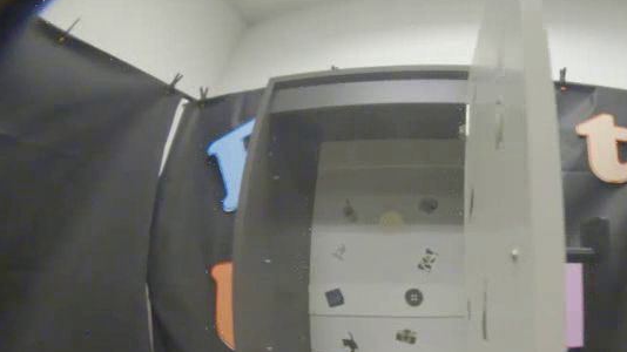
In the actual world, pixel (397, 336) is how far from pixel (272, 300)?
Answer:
27.6 centimetres.
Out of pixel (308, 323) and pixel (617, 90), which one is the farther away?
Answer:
Pixel (617, 90).
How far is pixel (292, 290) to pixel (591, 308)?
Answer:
78.4 centimetres.
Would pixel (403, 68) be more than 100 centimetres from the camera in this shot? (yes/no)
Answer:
No.
